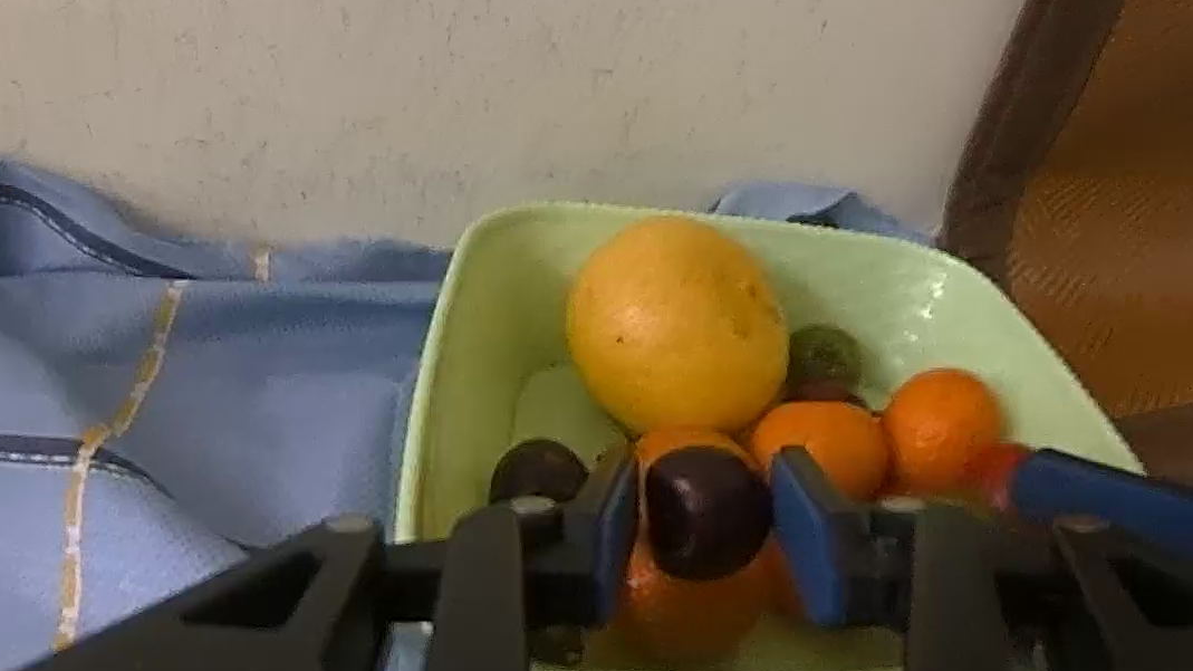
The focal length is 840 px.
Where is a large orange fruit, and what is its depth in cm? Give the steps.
Pixel: (674, 319)
Opposite edges: (566, 326), (783, 321)
Apparent span = √((783 − 566)² + (326 − 321)²) = 217 px
Real span ≈ 6.1 cm
Depth = focal length × real span / apparent span = 840 × 6.1 / 217 = 23.6 cm
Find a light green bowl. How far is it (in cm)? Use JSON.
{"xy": [494, 381], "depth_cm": 22.6}
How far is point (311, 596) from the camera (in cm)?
7.5
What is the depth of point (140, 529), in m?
0.158
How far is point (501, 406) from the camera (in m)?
0.229
